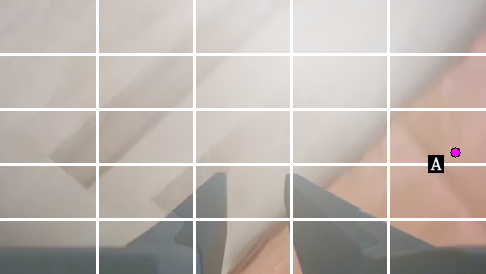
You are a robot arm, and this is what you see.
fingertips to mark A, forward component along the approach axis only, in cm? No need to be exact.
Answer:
5
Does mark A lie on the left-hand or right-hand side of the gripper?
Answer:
right
